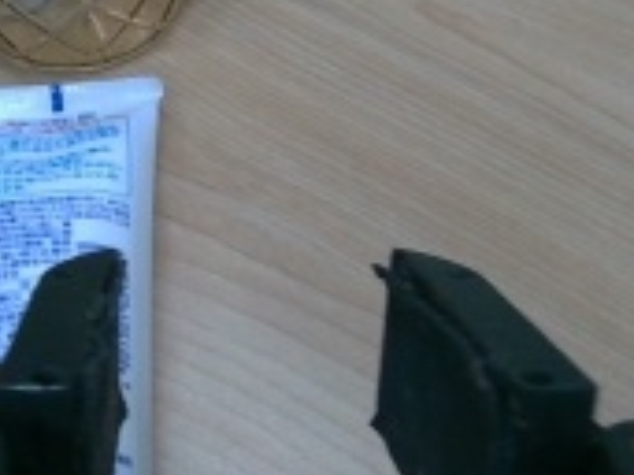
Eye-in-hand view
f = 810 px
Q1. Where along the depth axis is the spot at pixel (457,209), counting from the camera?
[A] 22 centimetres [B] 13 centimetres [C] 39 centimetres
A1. [A] 22 centimetres

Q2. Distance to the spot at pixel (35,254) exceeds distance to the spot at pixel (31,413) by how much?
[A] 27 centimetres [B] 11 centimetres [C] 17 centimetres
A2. [B] 11 centimetres

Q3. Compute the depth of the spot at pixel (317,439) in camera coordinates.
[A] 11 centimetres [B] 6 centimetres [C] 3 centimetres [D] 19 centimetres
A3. [D] 19 centimetres

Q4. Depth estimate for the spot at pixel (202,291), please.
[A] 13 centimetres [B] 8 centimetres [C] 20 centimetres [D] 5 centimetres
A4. [C] 20 centimetres

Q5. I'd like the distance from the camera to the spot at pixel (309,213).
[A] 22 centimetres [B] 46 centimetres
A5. [A] 22 centimetres

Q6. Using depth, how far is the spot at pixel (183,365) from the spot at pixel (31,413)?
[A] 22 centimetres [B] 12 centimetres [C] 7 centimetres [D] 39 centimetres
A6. [B] 12 centimetres

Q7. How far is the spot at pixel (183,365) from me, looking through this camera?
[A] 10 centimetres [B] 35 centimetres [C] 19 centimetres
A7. [C] 19 centimetres

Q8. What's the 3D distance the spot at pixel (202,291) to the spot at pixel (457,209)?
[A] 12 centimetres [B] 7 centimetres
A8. [B] 7 centimetres

